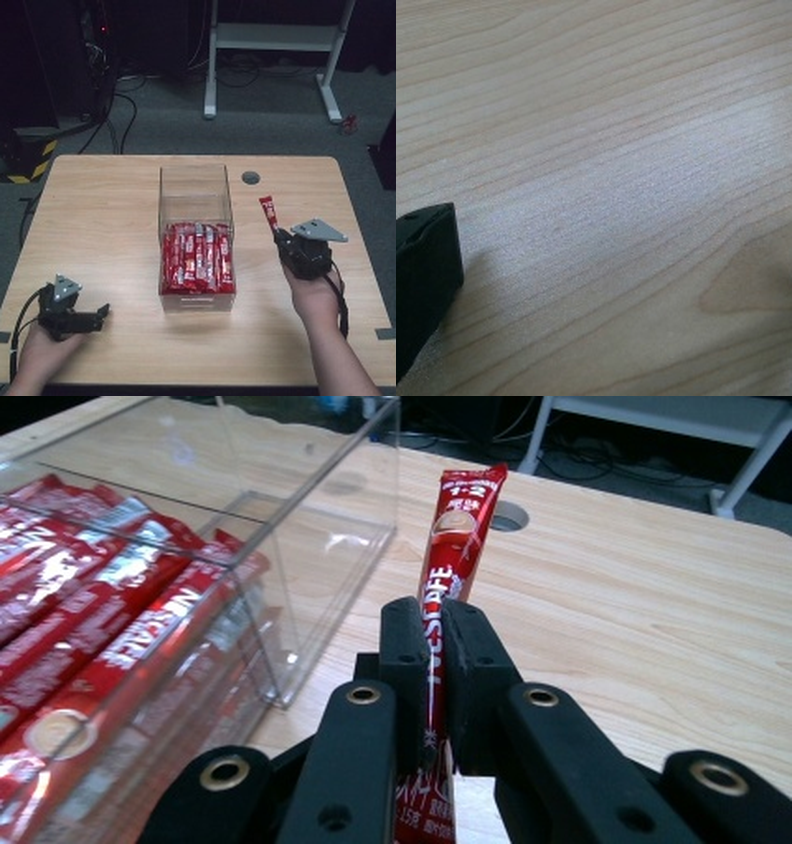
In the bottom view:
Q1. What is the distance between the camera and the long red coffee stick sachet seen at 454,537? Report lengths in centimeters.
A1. 12.7

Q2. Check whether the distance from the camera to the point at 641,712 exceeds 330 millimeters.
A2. no

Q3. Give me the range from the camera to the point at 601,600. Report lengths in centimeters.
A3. 30.0

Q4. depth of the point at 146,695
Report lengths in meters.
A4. 0.141

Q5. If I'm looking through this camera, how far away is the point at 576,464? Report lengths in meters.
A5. 1.694

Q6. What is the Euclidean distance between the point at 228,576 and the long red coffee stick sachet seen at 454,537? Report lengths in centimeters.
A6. 8.5

